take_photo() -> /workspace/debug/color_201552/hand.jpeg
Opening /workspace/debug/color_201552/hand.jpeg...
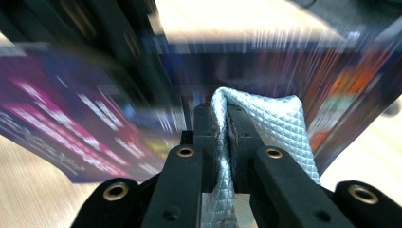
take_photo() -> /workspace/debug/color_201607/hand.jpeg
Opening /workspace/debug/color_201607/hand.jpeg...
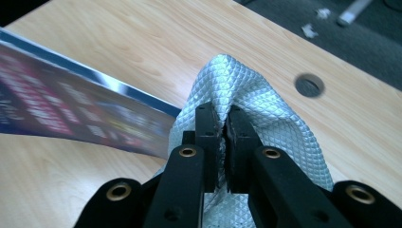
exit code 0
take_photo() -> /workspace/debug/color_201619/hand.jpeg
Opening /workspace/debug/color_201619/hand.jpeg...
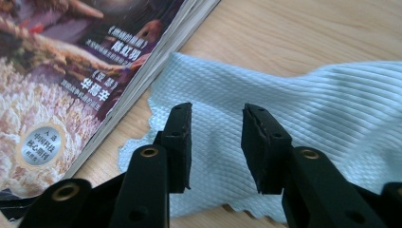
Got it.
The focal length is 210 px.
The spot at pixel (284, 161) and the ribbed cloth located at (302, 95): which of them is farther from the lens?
ribbed cloth located at (302, 95)
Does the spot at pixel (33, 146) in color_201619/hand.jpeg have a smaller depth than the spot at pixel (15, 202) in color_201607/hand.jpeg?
yes
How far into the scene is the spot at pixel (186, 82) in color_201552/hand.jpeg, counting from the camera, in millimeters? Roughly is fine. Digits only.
103
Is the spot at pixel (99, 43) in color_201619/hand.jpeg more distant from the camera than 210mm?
no
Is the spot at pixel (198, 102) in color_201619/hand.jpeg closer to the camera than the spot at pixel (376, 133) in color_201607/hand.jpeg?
yes
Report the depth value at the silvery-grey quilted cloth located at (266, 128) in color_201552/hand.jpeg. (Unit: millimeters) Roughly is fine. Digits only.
97
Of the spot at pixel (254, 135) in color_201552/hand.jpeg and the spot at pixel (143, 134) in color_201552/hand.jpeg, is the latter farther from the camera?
yes
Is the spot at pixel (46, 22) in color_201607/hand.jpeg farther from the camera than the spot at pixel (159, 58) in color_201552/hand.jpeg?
yes
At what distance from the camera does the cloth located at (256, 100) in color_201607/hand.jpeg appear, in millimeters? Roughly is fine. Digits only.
118
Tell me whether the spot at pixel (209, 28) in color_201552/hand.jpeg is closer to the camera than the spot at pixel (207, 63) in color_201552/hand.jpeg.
no
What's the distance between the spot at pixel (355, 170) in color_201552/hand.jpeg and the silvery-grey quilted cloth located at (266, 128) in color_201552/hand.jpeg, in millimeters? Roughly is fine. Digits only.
247
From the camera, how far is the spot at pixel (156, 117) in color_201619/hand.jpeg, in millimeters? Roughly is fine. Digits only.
143
